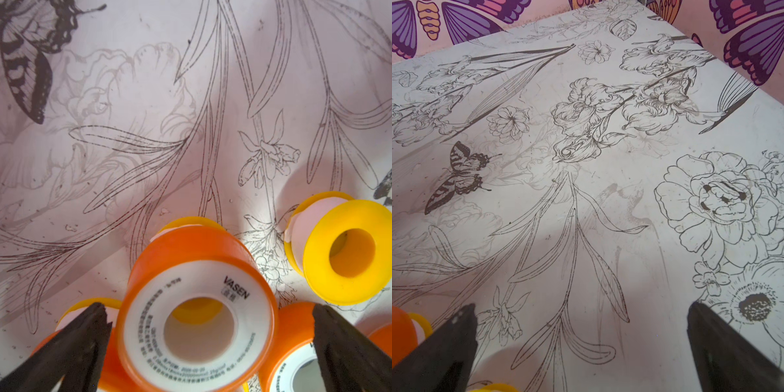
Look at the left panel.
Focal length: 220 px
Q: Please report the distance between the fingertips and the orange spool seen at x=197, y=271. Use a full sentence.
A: The separation between the fingertips and the orange spool seen at x=197, y=271 measures 2.5 cm.
